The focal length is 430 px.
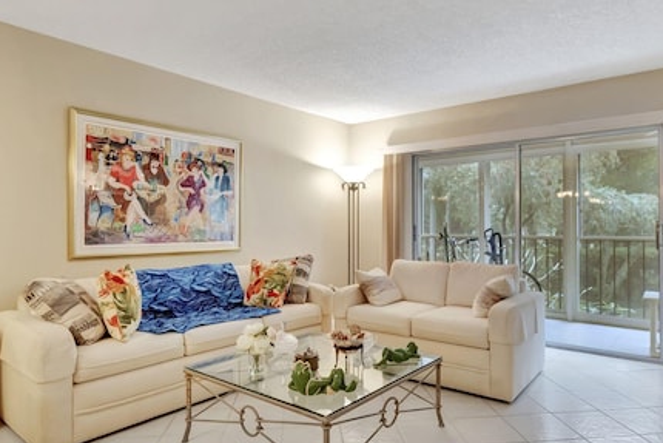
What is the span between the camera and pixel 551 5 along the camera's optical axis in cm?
242

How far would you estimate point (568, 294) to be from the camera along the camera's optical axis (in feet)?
14.0

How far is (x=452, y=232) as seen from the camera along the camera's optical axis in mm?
4792

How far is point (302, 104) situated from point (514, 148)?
2.20m

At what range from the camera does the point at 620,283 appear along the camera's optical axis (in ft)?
13.0

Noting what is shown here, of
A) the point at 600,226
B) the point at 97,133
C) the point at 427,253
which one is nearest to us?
the point at 97,133

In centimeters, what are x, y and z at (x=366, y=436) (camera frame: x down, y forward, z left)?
(119, 236, -20)

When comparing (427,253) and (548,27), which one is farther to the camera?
(427,253)

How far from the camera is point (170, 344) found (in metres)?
2.71

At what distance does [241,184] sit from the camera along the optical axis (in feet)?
13.7

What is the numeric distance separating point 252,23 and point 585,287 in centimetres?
384

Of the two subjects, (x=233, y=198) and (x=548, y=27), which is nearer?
(x=548, y=27)

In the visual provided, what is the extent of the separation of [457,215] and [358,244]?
1.23 metres

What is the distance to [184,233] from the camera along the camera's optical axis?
3.74 meters

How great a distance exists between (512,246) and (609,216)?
911 mm

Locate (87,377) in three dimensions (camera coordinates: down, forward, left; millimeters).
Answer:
(828, 2368, 1284)

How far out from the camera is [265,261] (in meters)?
4.35

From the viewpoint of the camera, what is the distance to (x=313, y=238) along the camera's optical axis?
488cm

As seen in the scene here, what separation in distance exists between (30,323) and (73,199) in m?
0.98

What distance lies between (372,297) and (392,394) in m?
0.96

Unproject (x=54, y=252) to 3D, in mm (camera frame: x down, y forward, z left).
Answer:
(213, 3052, 1855)

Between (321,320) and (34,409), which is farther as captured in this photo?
(321,320)

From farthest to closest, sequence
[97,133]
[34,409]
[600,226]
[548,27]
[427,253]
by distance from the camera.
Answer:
[427,253], [600,226], [97,133], [548,27], [34,409]
